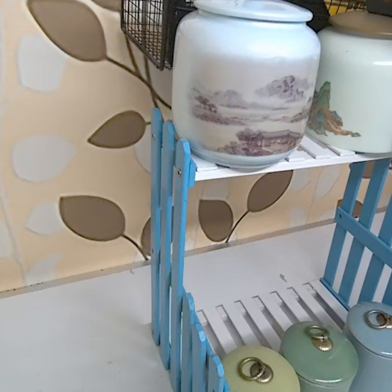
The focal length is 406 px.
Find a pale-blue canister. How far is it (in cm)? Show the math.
Location: (243, 93)
Edges: (174, 59), (316, 72)
Span in pixels = √((316 − 174)² + (72 − 59)²) = 143 px
True span ≈ 11.3 cm
Distance from the camera = focal length × true span ÷ span in pixels = 406 × 11.3 ÷ 143 = 32.1 cm
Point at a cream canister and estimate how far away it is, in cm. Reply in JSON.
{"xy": [363, 85], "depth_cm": 38.2}
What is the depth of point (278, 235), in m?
0.789
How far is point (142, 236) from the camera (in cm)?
68.8
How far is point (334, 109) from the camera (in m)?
0.405
